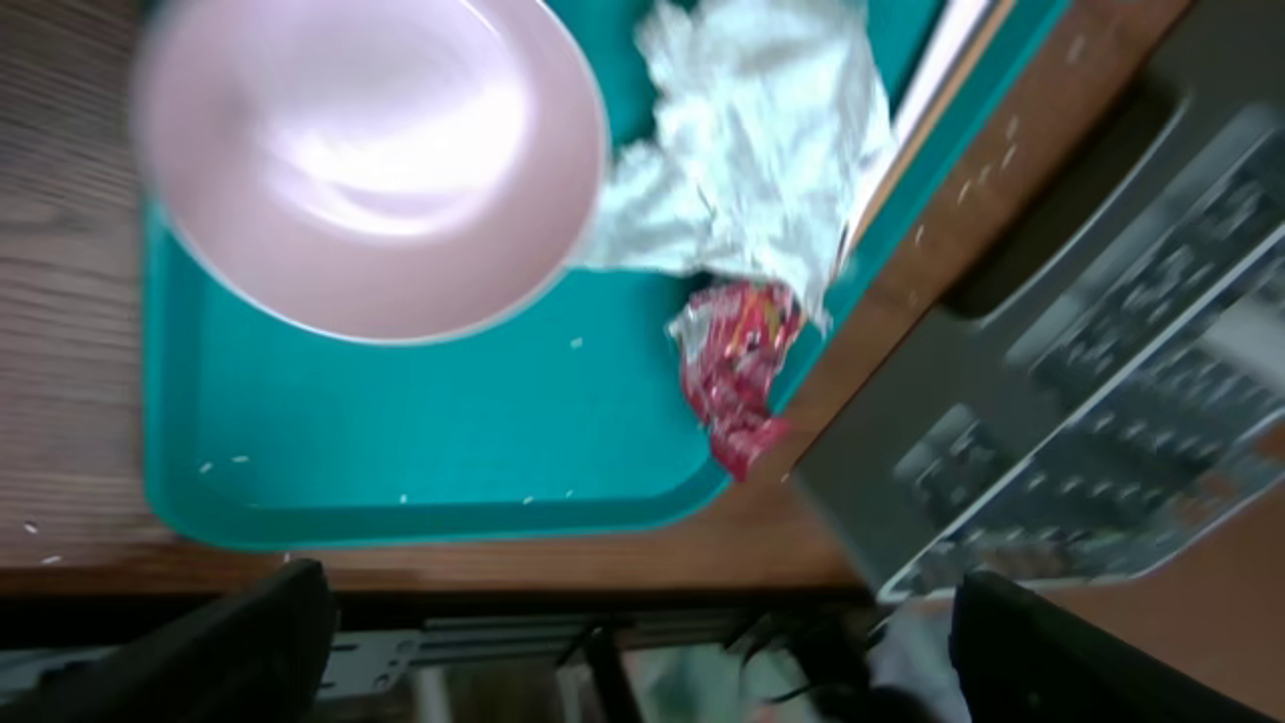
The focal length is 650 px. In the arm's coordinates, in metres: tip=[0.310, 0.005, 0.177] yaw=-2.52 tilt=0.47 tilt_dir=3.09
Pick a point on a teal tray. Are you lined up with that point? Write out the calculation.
Teal tray: at (510, 432)
Where the gripper would land: (447, 124)
Offset right in the picture ≈ 0.001 m
Offset up in the picture ≈ -0.162 m
Picture right, in the arm's axes = (cos(yaw), sin(yaw)) = (cos(-2.52), sin(-2.52)) = (-0.813, -0.582)
Picture up, in the arm's axes = (-sin(yaw), cos(yaw)) = (0.582, -0.813)
Move = offset right × picture right + offset up × picture up = 0.001 × (-0.813, -0.582) + (-0.162) × (0.582, -0.813) = (-0.095, 0.131) m
Goal = tip + move = (0.310, 0.005) + (-0.095, 0.131) = (0.215, 0.136) m
Distance to move = √((-0.095)² + 0.131²) = 0.162 m
Lined up (within 0.02 m)? 0.162 ≥ 0.02, so no
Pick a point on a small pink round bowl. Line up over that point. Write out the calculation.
Small pink round bowl: at (372, 131)
Where the gripper would land: (447, 124)
Offset right in the picture ≈ -0.024 m
Offset up in the picture ≈ 0.001 m
Picture right, in the arm's axes = (cos(yaw), sin(yaw)) = (cos(-2.52), sin(-2.52)) = (-0.813, -0.582)
Picture up, in the arm's axes = (-sin(yaw), cos(yaw)) = (0.582, -0.813)
Move = offset right × picture right + offset up × picture up = -0.024 × (-0.813, -0.582) + 0.001 × (0.582, -0.813) = (0.020, 0.013) m
Goal = tip + move = (0.310, 0.005) + (0.020, 0.013) = (0.330, 0.018) m
Distance to move = √(0.020² + 0.013²) = 0.024 m
Lined up already (within 0.02 m)? 0.024 ≥ 0.02, so no
